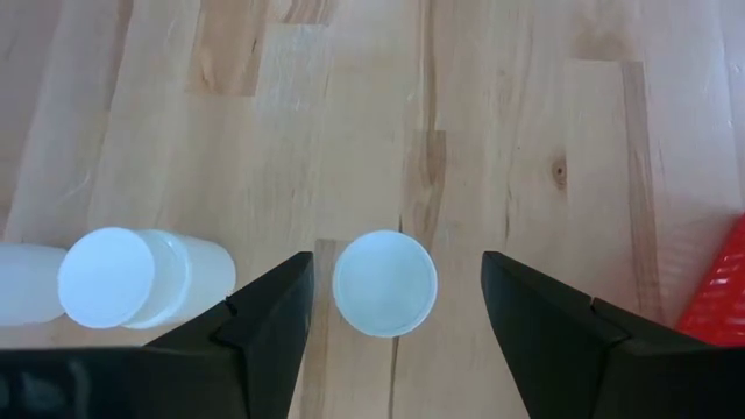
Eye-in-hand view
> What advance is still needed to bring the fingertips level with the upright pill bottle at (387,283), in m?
0.014 meters
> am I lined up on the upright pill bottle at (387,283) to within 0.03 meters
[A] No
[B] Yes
[B] Yes
